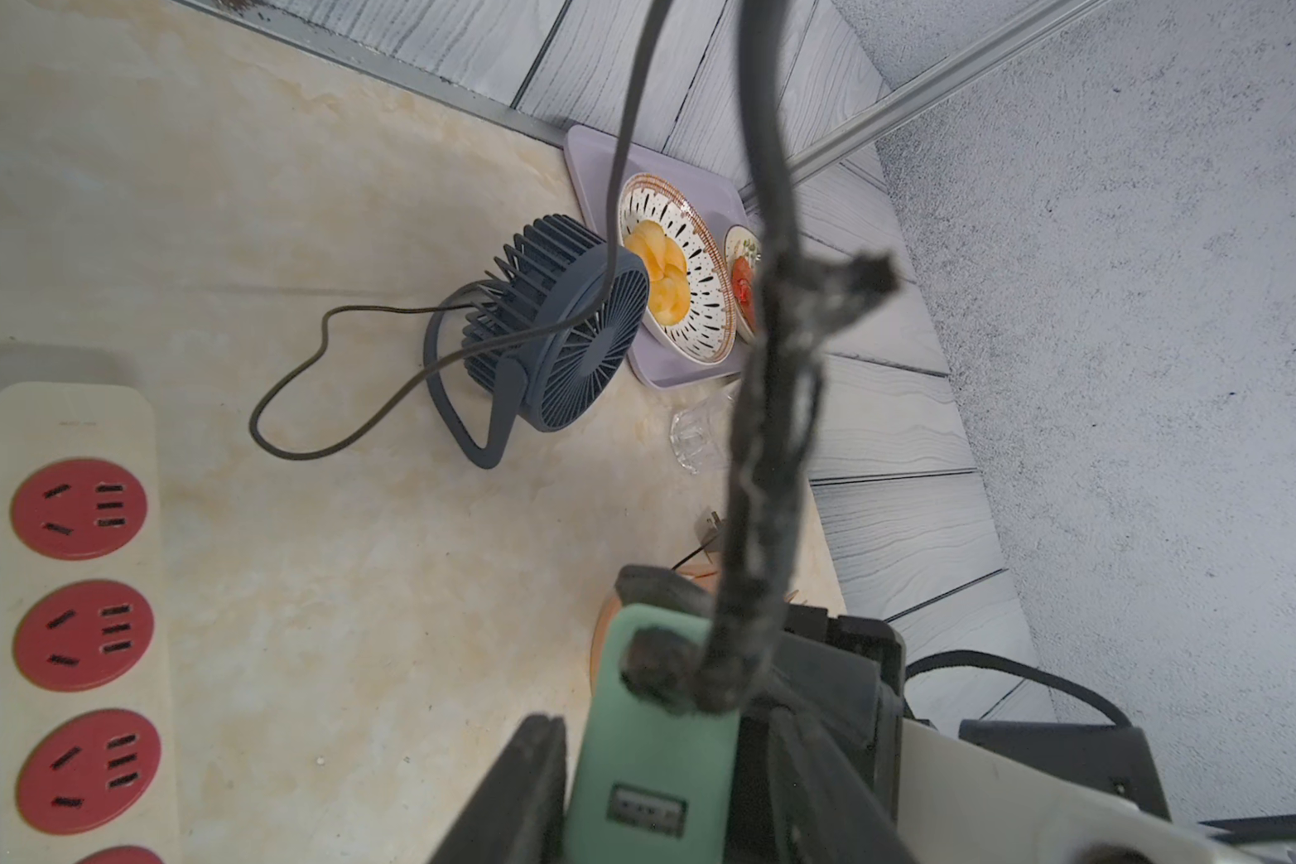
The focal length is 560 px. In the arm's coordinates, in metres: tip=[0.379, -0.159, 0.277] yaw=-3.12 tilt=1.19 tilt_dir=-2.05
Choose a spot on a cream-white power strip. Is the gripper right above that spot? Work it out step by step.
Cream-white power strip: at (80, 659)
Going straight down, the gripper lands at: (202, 729)
Gap right in the image ≈ -0.051 m
Gap up in the image ≈ 0.022 m
Image right, in the arm's axes = (cos(yaw), sin(yaw)) = (cos(-3.12), sin(-3.12)) = (-1.000, -0.022)
Image up, in the arm's axes = (-sin(yaw), cos(yaw)) = (0.022, -1.000)
Move = gap right × image right + gap up × image up = -0.051 × (-1.000, -0.022) + 0.022 × (0.022, -1.000) = (0.051, -0.021) m
Target = tip + move = (0.379, -0.159) + (0.051, -0.021) = (0.430, -0.180) m
Distance to move = √(0.051² + (-0.021)²) = 0.055 m
Lined up (within 0.02 m)? 0.055 ≥ 0.02, so no
